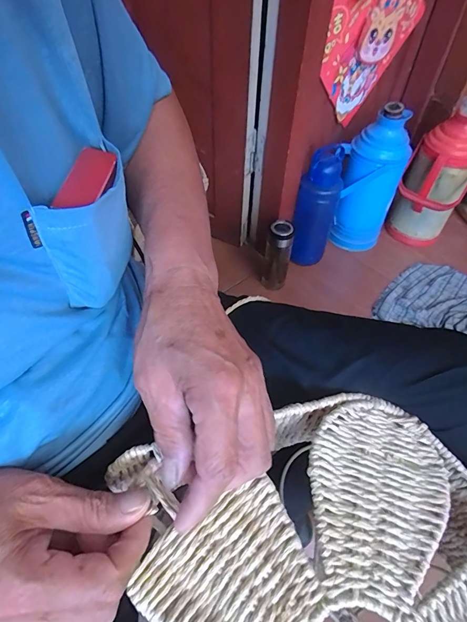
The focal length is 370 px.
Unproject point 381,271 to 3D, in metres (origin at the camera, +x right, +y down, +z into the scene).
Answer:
(0.424, -0.112, 1.047)

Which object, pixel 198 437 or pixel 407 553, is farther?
pixel 407 553

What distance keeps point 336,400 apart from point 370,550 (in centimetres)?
10.8

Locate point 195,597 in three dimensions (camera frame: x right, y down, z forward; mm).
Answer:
(-23, 175, 224)

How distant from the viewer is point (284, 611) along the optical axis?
223 mm

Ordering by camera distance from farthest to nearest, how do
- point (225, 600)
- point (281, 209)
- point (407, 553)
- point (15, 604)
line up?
point (281, 209) → point (407, 553) → point (225, 600) → point (15, 604)

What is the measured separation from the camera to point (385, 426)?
0.309 metres

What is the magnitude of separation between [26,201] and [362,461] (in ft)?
0.962

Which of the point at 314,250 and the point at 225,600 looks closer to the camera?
the point at 225,600

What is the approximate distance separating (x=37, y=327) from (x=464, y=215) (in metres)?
1.317

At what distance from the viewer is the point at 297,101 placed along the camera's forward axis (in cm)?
70.9

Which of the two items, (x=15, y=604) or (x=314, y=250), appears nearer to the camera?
(x=15, y=604)

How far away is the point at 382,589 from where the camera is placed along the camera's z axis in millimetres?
241

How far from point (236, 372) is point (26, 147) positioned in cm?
17.5

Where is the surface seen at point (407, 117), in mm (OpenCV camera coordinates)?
(397, -441, 834)

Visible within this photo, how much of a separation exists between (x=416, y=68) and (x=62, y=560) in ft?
4.193

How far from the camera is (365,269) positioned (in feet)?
3.506

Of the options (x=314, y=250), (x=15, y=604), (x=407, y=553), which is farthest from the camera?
(x=314, y=250)

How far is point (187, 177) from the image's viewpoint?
1.051ft

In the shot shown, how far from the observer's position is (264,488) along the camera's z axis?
26.3cm

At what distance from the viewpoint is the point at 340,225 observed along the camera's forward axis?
3.400 feet

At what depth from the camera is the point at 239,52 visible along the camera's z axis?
70.5 cm

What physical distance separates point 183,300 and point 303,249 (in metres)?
0.816
